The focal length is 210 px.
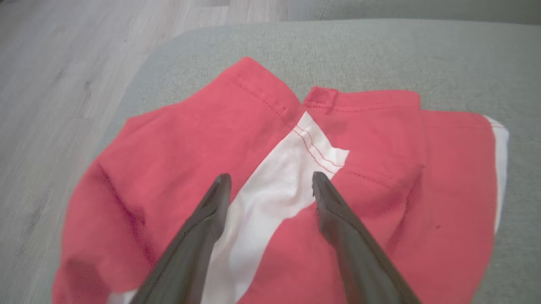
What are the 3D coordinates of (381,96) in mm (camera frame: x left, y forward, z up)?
(-84, 156, 50)

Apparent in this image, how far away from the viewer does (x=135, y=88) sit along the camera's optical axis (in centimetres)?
23.1

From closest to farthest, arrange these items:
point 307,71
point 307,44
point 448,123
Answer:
point 448,123
point 307,71
point 307,44

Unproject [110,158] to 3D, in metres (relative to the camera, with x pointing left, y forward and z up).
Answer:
(0.087, 0.110, 0.001)

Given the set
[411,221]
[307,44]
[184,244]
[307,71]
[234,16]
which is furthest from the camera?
[234,16]

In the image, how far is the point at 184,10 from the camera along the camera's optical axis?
935 mm

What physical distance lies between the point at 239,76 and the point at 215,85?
16 mm

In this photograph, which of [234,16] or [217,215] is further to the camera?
[234,16]

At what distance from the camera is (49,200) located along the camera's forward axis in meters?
0.569

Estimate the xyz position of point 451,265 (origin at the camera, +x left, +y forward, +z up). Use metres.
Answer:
(-0.091, 0.100, -0.053)

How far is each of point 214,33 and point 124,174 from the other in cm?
22.9

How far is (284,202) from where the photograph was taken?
0.337 feet

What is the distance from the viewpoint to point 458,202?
0.116 meters

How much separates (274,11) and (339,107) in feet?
3.111

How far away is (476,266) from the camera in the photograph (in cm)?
10.0

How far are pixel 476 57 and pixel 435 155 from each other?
0.149 meters

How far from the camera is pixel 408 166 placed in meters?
0.114

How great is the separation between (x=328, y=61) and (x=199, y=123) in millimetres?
152

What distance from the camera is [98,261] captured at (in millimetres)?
80

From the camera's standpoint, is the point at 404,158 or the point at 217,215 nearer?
the point at 217,215

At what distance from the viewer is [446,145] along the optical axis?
0.136 meters

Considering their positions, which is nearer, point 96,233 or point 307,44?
point 96,233

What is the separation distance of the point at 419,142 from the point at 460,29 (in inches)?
8.14
